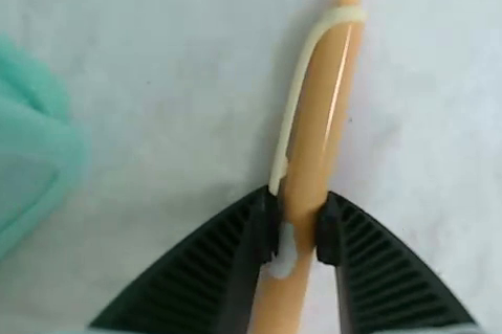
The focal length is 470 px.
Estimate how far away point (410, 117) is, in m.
0.132
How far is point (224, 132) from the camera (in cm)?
13.0
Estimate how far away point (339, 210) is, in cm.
11.8
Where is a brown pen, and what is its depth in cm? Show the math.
Position in the image: (324, 101)
Opposite edges: (279, 195), (322, 205)
Span in the image = √((322 − 279)² + (205 − 195)²) = 44 px
Physical span ≈ 1.2 cm
Distance from the camera = focal length × physical span ÷ span in the image = 470 × 1.2 ÷ 44 = 12.8 cm
